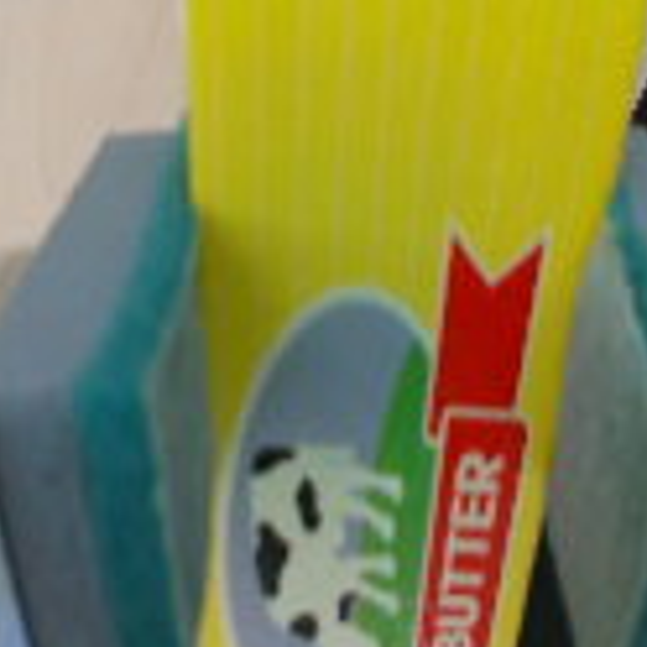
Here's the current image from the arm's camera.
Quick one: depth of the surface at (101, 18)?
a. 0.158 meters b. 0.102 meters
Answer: a
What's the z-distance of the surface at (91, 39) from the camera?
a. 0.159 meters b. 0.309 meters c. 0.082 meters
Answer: a
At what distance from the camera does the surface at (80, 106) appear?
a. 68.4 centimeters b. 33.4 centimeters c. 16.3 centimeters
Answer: c
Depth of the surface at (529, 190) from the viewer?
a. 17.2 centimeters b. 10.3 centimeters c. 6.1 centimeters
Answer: c
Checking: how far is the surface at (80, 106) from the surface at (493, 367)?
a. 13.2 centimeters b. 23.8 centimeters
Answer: a
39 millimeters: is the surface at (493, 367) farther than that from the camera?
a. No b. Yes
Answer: b
